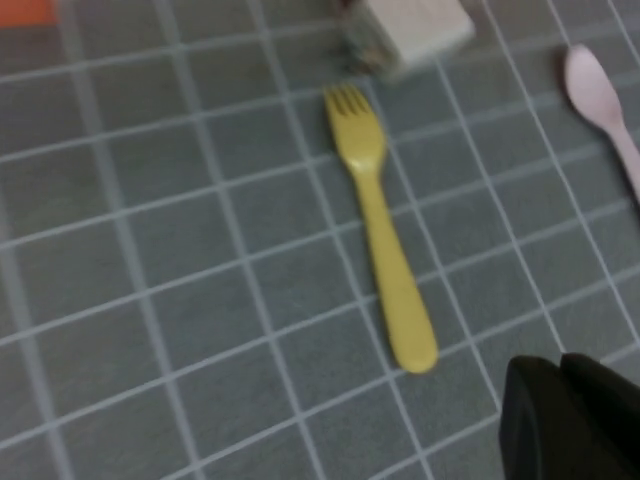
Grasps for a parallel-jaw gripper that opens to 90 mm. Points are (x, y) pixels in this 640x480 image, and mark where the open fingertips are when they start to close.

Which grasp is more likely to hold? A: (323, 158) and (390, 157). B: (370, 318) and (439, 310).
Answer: A

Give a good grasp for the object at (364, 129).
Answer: [[345, 225], [398, 213]]

